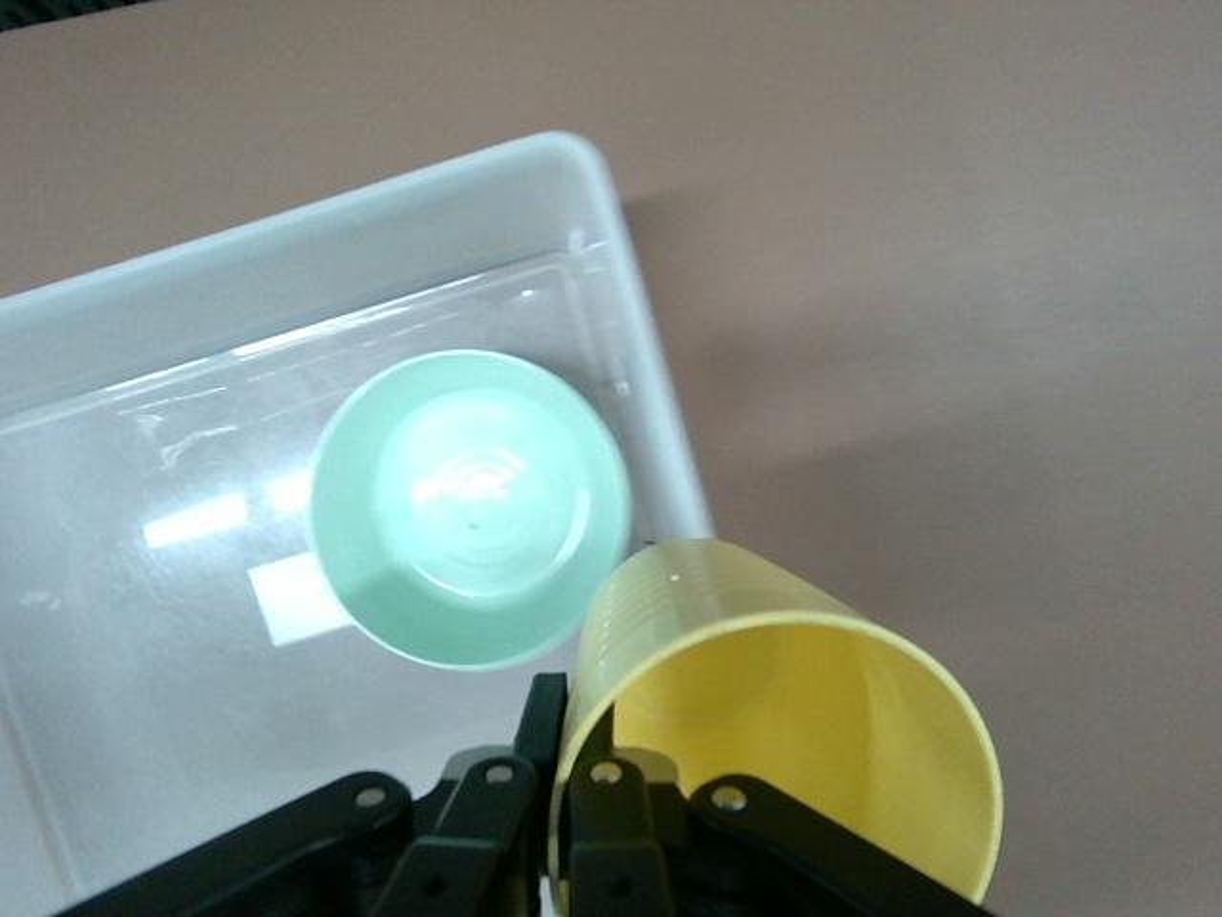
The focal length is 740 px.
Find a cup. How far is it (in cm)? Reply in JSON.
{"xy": [732, 667], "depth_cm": 19.3}
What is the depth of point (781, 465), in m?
0.326
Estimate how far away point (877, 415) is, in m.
0.326
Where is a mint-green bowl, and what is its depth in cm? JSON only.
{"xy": [472, 505], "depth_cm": 32.2}
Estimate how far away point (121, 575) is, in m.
0.319
